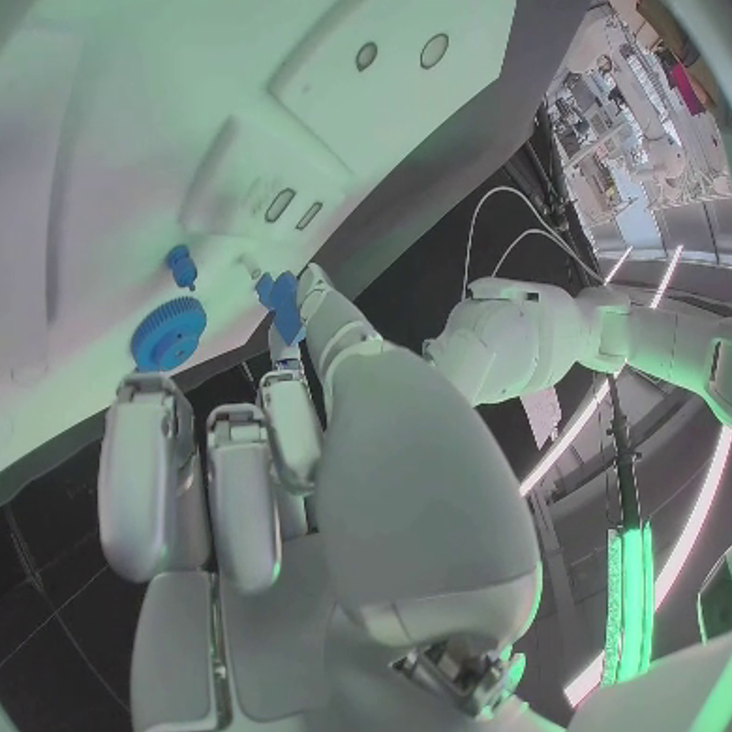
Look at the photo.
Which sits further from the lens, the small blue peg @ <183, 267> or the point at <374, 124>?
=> The point at <374, 124>
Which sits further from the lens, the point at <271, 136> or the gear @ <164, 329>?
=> The gear @ <164, 329>
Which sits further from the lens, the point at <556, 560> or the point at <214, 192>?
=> The point at <556, 560>
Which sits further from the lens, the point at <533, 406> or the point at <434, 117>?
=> The point at <533, 406>
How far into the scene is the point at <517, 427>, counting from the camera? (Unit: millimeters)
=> About 1040 mm
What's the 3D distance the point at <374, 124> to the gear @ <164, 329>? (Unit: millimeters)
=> About 176 mm
